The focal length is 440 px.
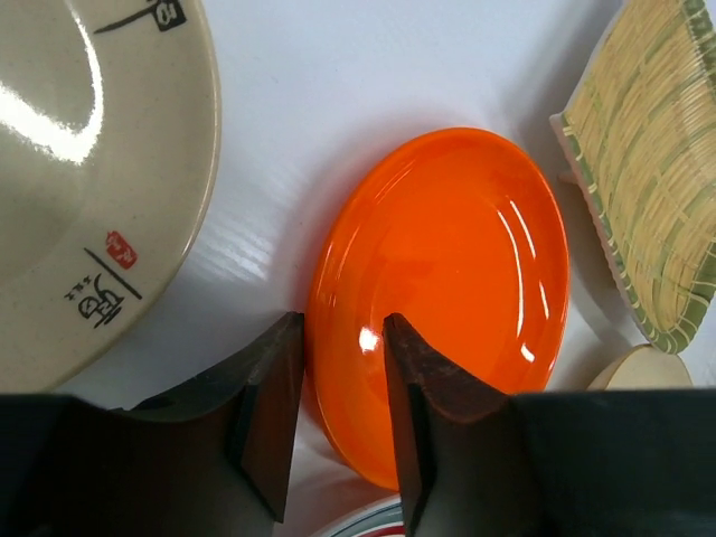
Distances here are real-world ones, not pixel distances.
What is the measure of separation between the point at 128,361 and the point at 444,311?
122 millimetres

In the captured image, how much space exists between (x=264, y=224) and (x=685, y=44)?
0.26m

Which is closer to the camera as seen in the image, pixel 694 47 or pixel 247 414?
pixel 247 414

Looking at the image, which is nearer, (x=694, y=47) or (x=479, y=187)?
(x=479, y=187)

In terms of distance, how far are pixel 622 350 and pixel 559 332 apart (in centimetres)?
11.6

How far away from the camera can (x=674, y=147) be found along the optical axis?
0.28 m

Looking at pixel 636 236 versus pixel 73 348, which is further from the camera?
pixel 636 236

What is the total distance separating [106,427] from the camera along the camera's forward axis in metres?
0.04

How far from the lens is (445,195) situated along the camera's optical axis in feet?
0.58

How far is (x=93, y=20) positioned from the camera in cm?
10.3

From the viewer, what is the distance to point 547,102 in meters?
0.22

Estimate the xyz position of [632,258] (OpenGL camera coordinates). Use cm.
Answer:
(17.4, 1.0, -27.8)

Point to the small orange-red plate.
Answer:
[458, 257]

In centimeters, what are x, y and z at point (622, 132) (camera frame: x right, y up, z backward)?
(14.5, 7.9, -24.1)

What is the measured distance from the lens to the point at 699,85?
0.26 meters

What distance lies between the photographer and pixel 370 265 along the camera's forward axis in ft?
0.53

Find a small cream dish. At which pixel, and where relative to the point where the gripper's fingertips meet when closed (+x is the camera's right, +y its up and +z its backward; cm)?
[79, 168], offset (-6.3, 4.2, 4.4)

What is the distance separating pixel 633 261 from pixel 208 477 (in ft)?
0.97

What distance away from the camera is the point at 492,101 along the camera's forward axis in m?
0.20
